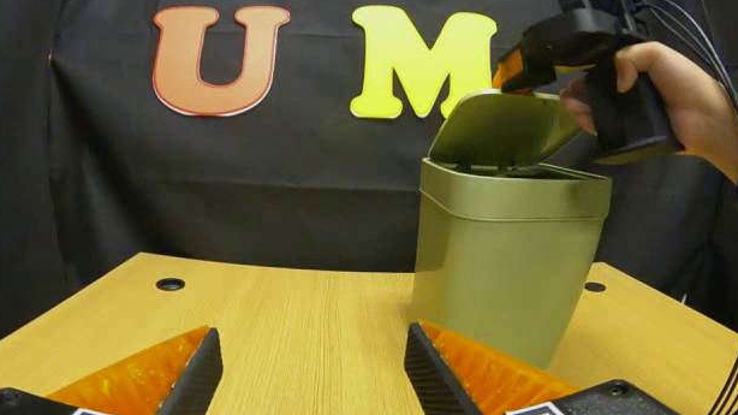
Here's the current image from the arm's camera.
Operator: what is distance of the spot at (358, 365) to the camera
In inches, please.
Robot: 18.1in
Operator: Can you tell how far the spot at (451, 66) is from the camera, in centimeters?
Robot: 85.3cm
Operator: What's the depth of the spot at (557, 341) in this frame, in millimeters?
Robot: 406mm
